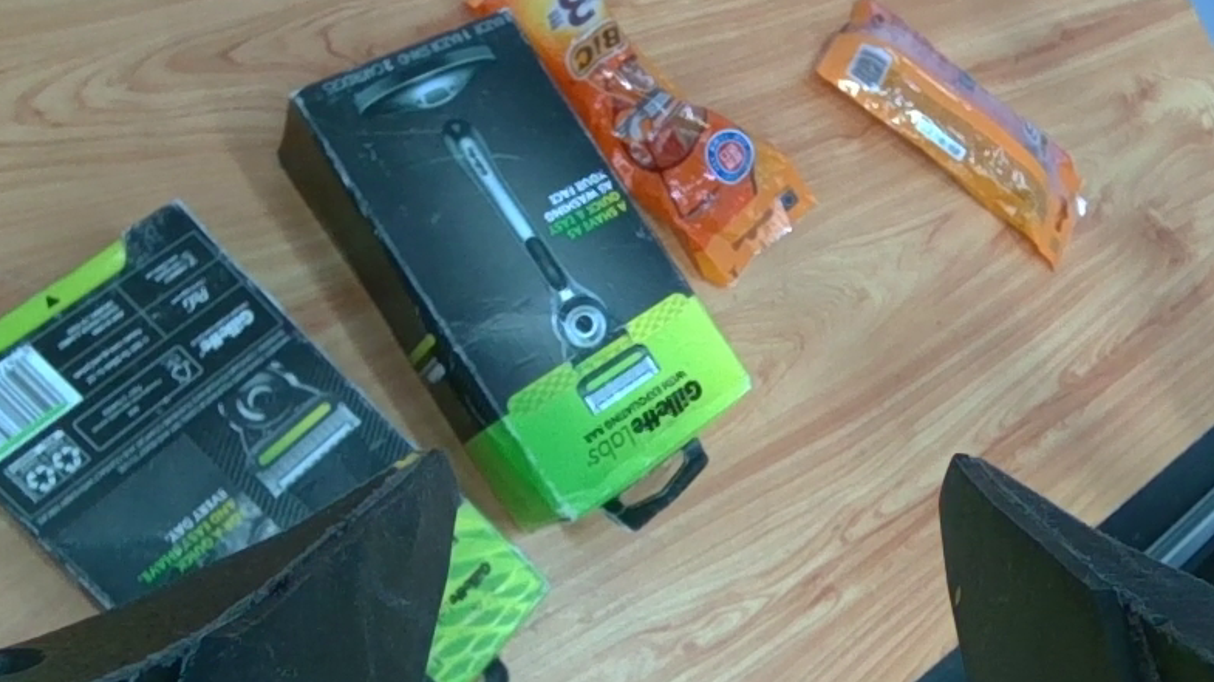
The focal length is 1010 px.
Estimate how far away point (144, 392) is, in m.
0.306
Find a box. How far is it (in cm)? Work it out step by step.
Position in the image: (582, 370)
Edge pixels: (379, 59), (666, 503)
Size in pixels = √((666 − 379)² + (503 − 59)²) = 529 px
Real size ≈ 20.2 cm
Depth = focal length × real size / size in pixels = 1010 × 20.2 / 529 = 38.6 cm
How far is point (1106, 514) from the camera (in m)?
0.552
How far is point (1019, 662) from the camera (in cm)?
11.2
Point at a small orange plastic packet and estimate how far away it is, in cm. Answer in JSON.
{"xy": [883, 65], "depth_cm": 53.5}
